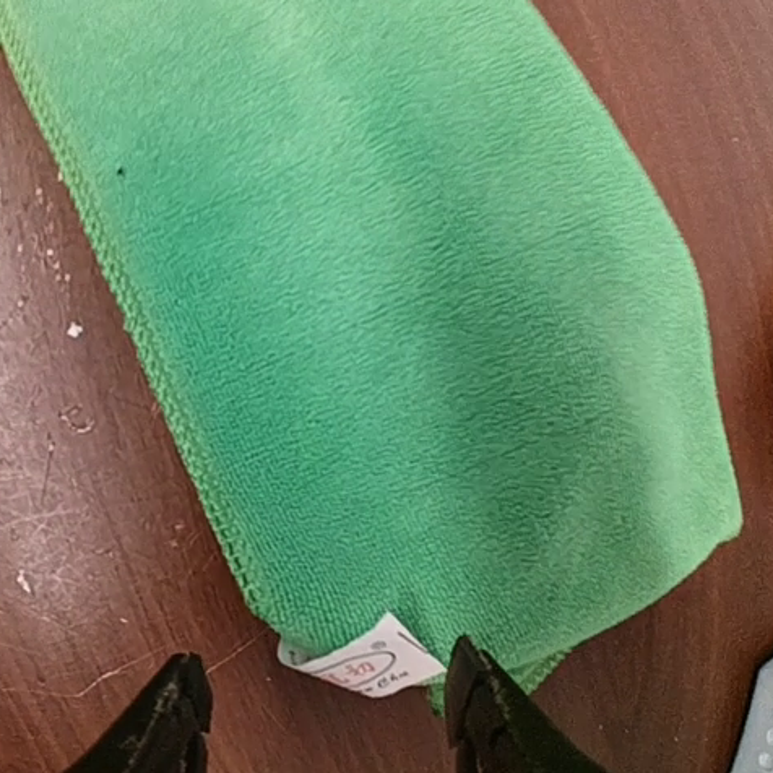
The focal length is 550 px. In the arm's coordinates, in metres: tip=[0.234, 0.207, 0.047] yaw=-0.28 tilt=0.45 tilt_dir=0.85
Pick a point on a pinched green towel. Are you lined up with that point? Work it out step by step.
Pinched green towel: pixel (398, 267)
Where the gripper would land: (314, 644)
Error right in the image ≈ 0.020 m
Error up in the image ≈ 0.079 m
Image right, in the arm's axes = (cos(yaw), sin(yaw)) = (cos(-0.28), sin(-0.28)) = (0.961, -0.276)
Image up, in the arm's axes = (-sin(yaw), cos(yaw)) = (0.276, 0.961)
Move = error right · image right + error up · image up = 0.020 · (0.961, -0.276) + 0.079 · (0.276, 0.961) = (0.041, 0.070) m
Target = tip + move = (0.234, 0.207) + (0.041, 0.070) = (0.275, 0.277) m
Distance to move = √(0.041² + 0.070²) = 0.081 m
Lined up (within 0.02 m)? 0.081 ≥ 0.02, so no
